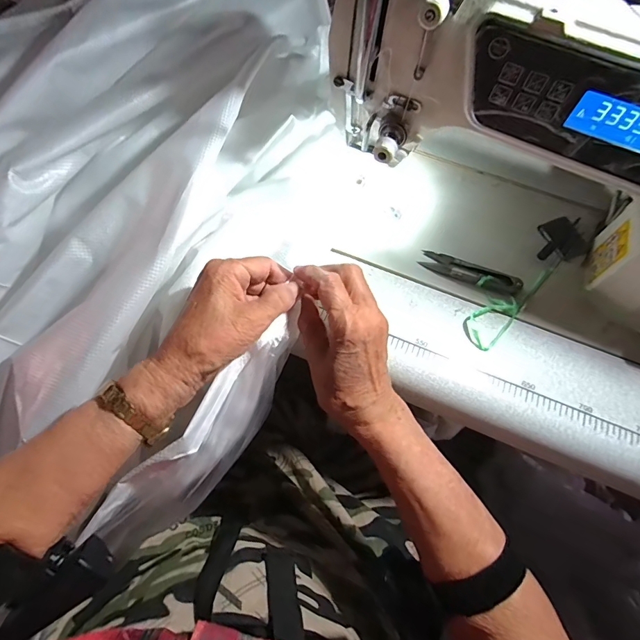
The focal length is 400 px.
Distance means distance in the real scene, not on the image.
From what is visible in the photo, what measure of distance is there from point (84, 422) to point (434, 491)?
0.240m

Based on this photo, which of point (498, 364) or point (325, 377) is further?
point (498, 364)

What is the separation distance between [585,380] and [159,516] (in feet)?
1.250

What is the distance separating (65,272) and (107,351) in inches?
3.41

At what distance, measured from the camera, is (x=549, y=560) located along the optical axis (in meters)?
0.743

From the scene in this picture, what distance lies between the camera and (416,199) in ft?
1.432

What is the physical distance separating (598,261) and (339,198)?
26.0cm

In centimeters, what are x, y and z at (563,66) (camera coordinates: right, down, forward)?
(14.3, -14.8, 23.4)

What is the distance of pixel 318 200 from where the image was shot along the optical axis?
402mm

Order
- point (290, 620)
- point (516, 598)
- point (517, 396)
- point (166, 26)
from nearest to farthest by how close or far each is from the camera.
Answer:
point (516, 598), point (290, 620), point (517, 396), point (166, 26)

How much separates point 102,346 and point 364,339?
0.653 ft

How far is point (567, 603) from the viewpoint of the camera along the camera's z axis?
0.706 meters

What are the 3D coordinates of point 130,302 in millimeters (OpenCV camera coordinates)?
(-143, -13, 301)

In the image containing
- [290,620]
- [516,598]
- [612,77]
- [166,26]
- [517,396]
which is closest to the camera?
[612,77]

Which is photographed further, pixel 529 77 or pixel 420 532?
pixel 420 532

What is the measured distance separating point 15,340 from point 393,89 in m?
0.367

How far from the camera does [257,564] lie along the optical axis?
349 mm

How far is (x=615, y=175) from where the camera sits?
27.0cm

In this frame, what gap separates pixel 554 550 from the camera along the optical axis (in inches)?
29.06

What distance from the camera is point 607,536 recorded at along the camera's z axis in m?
0.680

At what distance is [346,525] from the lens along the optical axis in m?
0.427

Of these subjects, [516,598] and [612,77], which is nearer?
[612,77]

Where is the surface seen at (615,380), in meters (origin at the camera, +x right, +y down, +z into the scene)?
(0.261, 0.054, 0.352)
